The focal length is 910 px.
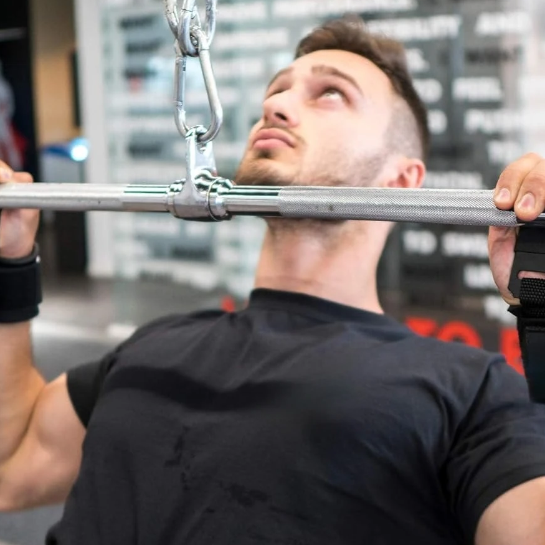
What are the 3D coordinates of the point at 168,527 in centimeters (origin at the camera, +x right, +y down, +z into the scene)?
(-12, 29, 104)

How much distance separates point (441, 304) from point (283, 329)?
2.82m

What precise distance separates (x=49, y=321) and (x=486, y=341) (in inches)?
106

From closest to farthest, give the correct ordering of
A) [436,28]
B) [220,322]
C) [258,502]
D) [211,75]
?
[211,75] → [258,502] → [220,322] → [436,28]

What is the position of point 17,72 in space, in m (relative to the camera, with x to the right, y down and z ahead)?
(-2.99, -2.34, 10.76)

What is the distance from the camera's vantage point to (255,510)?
101 cm

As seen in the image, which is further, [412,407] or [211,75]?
[412,407]

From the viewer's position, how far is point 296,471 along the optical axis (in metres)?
1.01

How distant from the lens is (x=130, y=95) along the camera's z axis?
5078mm

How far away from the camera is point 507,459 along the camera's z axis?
959 millimetres

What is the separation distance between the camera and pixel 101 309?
18.7 ft

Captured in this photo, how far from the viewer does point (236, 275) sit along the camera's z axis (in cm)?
458

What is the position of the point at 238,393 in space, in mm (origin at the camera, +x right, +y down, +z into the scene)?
(-40, 146, 1099)

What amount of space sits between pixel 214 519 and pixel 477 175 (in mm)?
2991

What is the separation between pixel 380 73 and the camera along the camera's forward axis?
1.47 meters

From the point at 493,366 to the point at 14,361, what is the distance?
0.68 meters

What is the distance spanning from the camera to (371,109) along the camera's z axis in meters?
1.42

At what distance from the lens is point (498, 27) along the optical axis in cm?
365

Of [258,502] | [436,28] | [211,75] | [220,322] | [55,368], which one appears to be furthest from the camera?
[55,368]

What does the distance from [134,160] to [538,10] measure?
240 centimetres

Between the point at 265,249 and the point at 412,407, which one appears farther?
the point at 265,249

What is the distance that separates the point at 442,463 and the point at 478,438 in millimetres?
50

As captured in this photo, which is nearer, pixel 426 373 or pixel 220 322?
pixel 426 373
